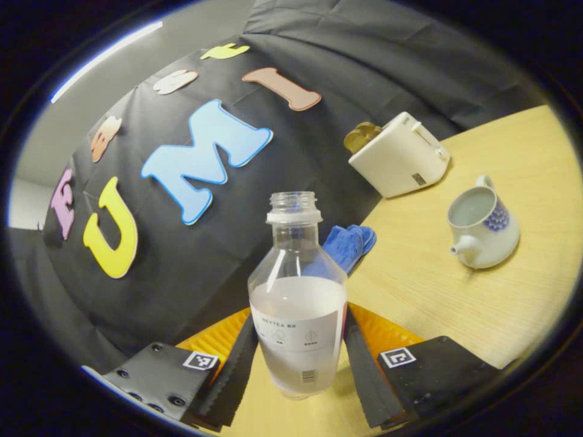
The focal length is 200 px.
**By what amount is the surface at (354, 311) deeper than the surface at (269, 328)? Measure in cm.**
2.2

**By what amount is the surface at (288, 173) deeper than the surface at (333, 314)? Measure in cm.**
45.3

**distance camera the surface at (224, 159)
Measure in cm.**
53.1

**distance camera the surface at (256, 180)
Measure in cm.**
53.9

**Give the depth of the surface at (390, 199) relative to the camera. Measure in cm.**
53.3

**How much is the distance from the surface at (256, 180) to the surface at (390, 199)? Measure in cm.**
40.6

